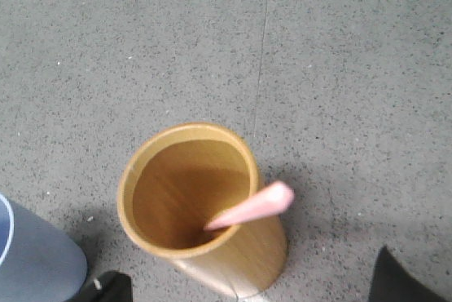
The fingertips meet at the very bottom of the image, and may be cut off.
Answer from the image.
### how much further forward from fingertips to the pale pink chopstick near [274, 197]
Estimated 1.7 cm.

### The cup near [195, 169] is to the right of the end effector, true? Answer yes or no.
no

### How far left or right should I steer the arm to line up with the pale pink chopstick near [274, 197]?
Just about 0.7 cm to the right.

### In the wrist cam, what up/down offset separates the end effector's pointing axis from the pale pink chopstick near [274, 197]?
Approximately 2.4 cm up.

